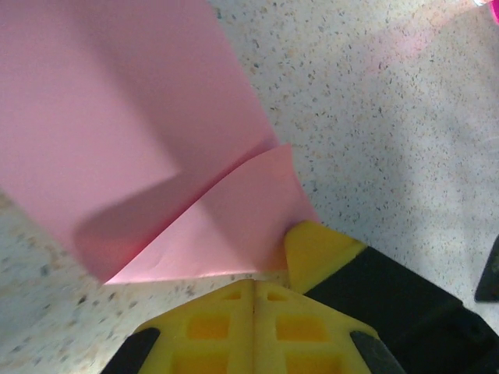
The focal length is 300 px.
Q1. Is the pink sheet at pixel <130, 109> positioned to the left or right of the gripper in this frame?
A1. left

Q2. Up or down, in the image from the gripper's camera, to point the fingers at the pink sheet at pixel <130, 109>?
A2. up

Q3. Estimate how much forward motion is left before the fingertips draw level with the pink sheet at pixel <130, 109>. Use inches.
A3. 1.7

